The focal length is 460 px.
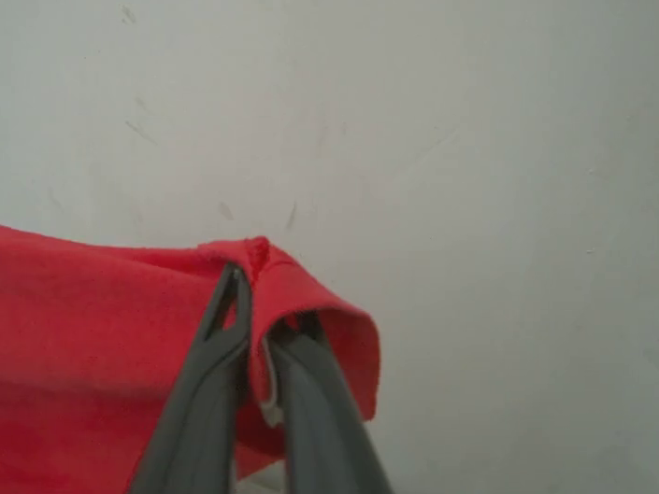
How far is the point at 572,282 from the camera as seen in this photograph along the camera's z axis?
0.380 meters

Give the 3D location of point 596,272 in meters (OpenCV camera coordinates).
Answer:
(0.197, 0.018, 0.371)

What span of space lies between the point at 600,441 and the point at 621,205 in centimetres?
22.8

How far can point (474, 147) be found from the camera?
34.6cm

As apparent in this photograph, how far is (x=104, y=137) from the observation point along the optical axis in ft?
1.356

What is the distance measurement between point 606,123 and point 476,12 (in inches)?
4.44

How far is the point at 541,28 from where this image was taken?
305 mm

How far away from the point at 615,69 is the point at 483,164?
0.098 m

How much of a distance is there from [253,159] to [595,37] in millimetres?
255

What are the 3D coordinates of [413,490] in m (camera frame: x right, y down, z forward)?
(0.091, 0.270, 0.547)

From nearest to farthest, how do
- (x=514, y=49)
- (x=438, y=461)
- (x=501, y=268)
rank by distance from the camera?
(x=514, y=49)
(x=501, y=268)
(x=438, y=461)

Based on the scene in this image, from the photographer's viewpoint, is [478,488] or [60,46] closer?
[60,46]

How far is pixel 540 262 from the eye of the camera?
14.87 inches

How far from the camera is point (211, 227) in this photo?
43.5 cm

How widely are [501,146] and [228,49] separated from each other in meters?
0.219

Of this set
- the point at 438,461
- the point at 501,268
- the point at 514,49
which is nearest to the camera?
the point at 514,49

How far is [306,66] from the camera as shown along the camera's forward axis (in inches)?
13.53

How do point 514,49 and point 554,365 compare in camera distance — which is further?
point 554,365

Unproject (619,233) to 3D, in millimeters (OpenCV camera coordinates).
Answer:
(204, -10, 353)

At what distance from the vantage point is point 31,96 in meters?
0.410

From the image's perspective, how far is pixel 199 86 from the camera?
0.369 meters

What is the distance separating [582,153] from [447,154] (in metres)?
0.087
